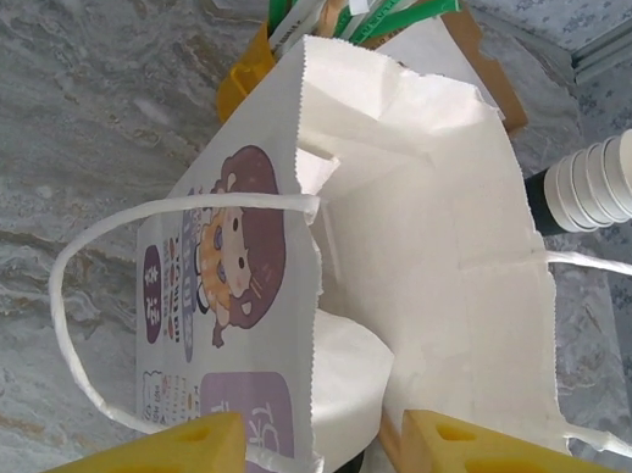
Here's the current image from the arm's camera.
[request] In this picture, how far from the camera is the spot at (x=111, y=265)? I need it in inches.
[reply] 15 inches
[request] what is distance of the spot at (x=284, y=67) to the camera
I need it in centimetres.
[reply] 17 centimetres
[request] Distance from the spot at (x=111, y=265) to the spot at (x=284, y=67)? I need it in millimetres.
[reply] 264 millimetres
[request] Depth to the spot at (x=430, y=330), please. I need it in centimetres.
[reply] 27 centimetres
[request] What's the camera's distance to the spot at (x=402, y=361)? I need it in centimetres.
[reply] 29 centimetres
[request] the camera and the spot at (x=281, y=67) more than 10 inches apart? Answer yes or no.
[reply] No
